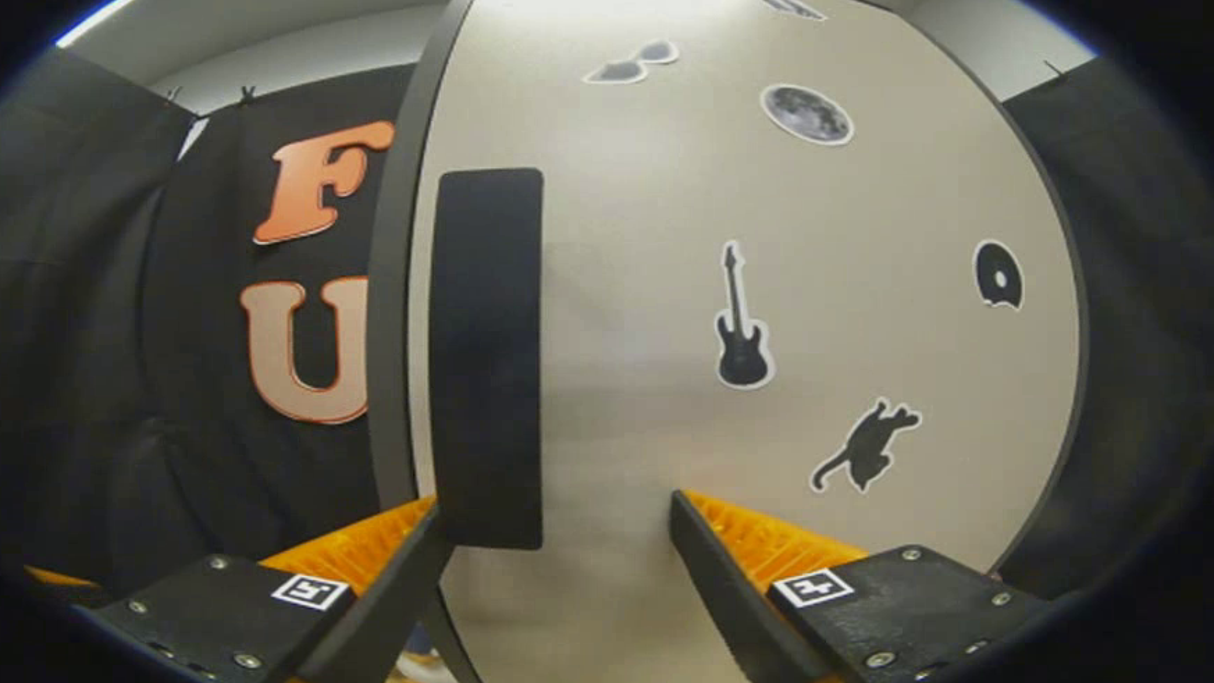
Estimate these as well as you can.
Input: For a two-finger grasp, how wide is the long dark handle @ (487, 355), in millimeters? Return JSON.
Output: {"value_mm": 31}
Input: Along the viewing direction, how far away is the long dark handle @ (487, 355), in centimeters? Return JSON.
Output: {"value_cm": 12}
